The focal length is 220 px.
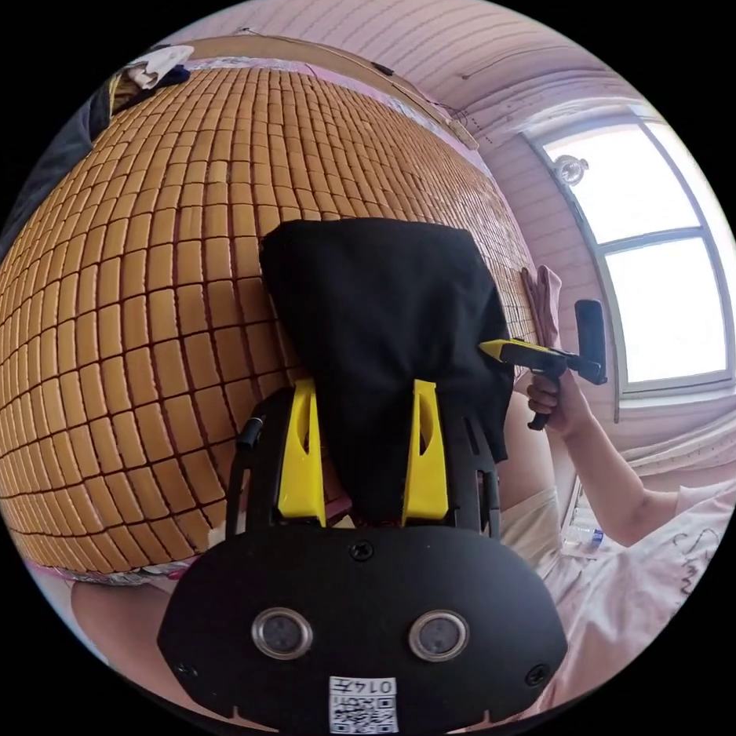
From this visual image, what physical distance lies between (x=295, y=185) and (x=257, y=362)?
0.754ft

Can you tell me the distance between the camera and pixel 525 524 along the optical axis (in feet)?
0.800

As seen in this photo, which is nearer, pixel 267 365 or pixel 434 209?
pixel 267 365

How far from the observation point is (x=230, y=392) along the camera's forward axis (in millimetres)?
157

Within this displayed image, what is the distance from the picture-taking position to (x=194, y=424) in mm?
137

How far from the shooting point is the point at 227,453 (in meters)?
0.149

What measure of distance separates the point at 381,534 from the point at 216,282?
0.212 metres

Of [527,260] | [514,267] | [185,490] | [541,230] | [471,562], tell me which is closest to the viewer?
[471,562]

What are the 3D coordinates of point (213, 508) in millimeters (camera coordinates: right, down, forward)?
(-127, 112, 131)

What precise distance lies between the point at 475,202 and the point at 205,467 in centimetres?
89.1

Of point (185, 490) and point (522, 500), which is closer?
point (185, 490)

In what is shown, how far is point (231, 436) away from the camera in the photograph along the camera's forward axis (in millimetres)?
153

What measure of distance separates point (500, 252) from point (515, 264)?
165 mm

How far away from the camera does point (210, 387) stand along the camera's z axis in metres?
0.150

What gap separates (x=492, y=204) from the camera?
0.681m

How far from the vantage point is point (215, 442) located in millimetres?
144

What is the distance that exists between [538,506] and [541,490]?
0.121 ft

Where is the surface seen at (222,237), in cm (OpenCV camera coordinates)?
(-13.8, -12.5, 16.3)

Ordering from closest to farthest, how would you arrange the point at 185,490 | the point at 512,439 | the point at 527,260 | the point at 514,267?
the point at 185,490
the point at 512,439
the point at 514,267
the point at 527,260

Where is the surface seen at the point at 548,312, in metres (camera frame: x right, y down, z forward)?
(0.664, -0.212, 0.639)

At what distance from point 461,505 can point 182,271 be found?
0.245 meters

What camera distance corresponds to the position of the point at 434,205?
0.388m

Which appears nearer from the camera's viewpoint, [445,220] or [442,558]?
[442,558]
